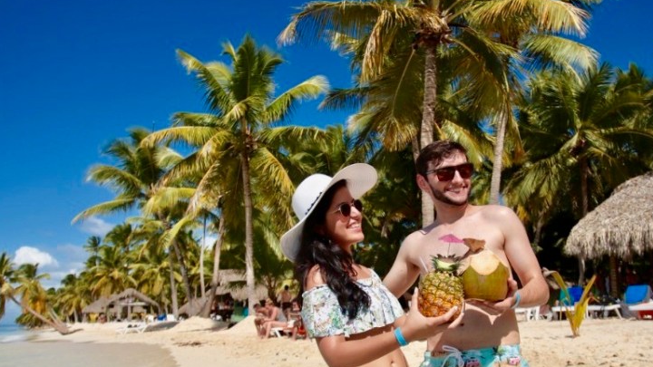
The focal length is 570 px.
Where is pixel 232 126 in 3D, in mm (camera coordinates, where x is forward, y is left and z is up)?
(19208, 3006, 1829)

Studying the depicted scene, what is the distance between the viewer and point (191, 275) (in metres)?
44.0

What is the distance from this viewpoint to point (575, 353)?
6.55m

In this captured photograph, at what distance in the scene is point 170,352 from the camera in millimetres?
14813

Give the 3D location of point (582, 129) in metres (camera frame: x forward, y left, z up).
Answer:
(19.26, -8.91, 1.91)

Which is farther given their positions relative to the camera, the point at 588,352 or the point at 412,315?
the point at 588,352

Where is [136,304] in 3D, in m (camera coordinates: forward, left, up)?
(44.44, 14.32, -9.23)

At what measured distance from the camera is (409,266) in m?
2.18

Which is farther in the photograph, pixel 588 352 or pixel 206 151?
pixel 206 151

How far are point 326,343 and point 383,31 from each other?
996 centimetres

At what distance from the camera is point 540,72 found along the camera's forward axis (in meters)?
20.9

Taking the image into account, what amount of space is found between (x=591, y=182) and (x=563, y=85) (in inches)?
184

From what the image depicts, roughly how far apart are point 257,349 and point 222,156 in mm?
8666

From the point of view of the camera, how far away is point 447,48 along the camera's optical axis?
12950mm

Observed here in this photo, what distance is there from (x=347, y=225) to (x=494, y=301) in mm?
560

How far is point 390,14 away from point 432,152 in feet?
30.2

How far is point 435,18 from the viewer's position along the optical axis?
35.9ft

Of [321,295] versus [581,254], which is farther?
[581,254]

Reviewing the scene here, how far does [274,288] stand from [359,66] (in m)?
22.5

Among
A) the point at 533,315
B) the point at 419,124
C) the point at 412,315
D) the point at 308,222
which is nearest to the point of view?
the point at 412,315

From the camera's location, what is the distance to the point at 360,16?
1137 cm

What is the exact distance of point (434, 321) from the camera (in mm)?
1552

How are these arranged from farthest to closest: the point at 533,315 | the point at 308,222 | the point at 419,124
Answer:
the point at 419,124, the point at 533,315, the point at 308,222
